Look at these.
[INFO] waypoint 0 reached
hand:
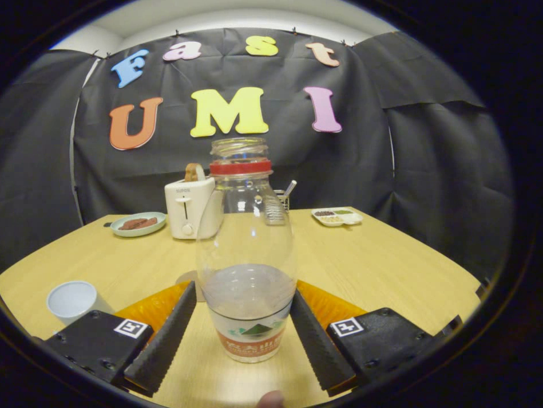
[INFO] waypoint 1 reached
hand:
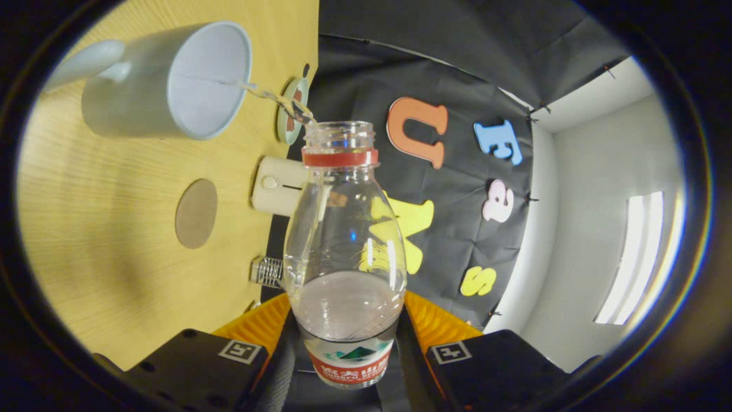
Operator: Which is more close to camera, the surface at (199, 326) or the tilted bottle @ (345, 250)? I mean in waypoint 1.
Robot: Between the surface at (199, 326) and the tilted bottle @ (345, 250), the one closer to the camera is the tilted bottle @ (345, 250).
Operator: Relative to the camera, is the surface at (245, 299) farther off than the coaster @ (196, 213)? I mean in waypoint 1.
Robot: yes
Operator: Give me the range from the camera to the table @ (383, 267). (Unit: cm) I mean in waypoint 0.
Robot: The depth at the table @ (383, 267) is 28.5 cm.
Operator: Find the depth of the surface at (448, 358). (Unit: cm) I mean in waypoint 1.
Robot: The estimated depth of the surface at (448, 358) from the camera is 6.1 cm.
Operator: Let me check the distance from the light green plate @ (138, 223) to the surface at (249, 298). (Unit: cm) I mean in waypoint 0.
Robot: The direct distance between the light green plate @ (138, 223) and the surface at (249, 298) works out to 53.6 cm.
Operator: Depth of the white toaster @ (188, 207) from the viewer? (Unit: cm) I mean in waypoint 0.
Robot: From where the picture was taken, the white toaster @ (188, 207) is about 41.3 cm away.
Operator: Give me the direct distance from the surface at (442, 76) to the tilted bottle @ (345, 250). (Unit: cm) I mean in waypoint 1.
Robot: A straight line from the surface at (442, 76) to the tilted bottle @ (345, 250) would be 119.0 cm long.
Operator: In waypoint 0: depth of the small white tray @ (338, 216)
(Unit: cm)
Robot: The camera is separated from the small white tray @ (338, 216) by 54.1 cm.
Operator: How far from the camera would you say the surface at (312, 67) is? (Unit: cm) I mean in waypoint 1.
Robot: The image puts the surface at (312, 67) at a depth of 60.6 cm.
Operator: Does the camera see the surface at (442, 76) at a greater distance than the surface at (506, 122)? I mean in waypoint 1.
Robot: no
